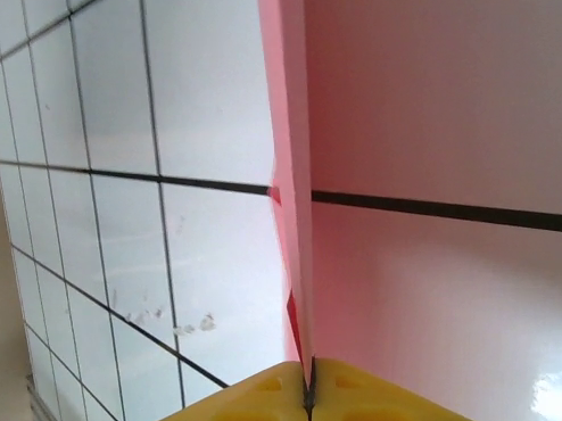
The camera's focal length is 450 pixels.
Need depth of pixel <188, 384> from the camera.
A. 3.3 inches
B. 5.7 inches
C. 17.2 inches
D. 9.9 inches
D
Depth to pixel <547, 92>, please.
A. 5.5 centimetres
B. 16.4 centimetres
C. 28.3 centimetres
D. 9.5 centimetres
D
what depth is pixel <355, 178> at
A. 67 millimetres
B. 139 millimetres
B
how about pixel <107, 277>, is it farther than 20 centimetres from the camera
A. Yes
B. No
A
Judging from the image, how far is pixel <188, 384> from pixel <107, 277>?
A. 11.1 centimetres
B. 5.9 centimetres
A
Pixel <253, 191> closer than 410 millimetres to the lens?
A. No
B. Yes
B
